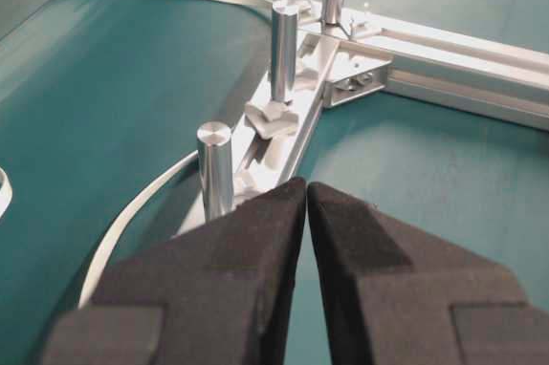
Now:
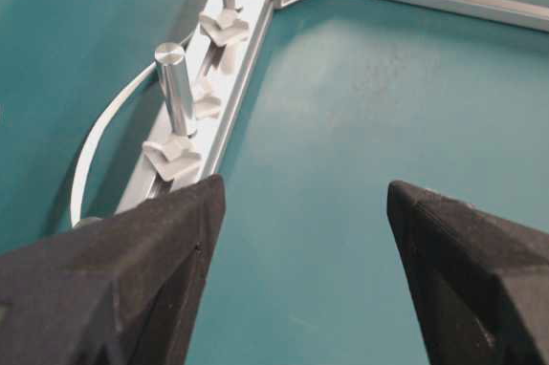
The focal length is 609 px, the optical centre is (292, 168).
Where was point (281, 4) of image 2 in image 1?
[331, 103]
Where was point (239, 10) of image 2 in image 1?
[288, 103]
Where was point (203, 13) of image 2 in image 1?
[249, 104]
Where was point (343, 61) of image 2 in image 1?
[397, 166]
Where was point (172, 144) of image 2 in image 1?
hidden
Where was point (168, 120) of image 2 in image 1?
[203, 214]
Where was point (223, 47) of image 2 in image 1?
[268, 140]
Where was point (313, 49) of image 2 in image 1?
[363, 151]
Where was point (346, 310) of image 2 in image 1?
out of view
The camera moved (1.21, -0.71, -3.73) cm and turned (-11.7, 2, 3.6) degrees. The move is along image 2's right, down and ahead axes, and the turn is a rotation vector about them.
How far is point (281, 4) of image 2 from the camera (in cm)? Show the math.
Same point in image 1: (331, 103)
Lens distortion: small
With the camera's turn undone = (331, 103) rotated by (11.7, -2, -3.6) degrees = (303, -29)
Shift in y = -29 - 4 = -33 px
Pixels from centre = -29 - 168 = -197 px
Depth = (focal length * move down - pixels from centre * move ahead) / shift = (609 * (-0.71) - (-197) * (-3.73)) / (-33) = (-432.39 - 734.81) / (-33) = -1167.2 / (-33) = 35.4 cm
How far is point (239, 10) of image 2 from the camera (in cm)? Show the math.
Same point in image 1: (288, 103)
Lens distortion: small
With the camera's turn undone = (288, 103) rotated by (11.7, -2, -3.6) degrees = (258, -26)
Shift in y = -26 - 10 = -36 px
Pixels from centre = -26 - 168 = -194 px
Depth = (focal length * move down - pixels from centre * move ahead) / shift = (609 * (-0.71) - (-194) * (-3.73)) / (-36) = (-432.39 - 723.62) / (-36) = -1156.01 / (-36) = 32.1 cm
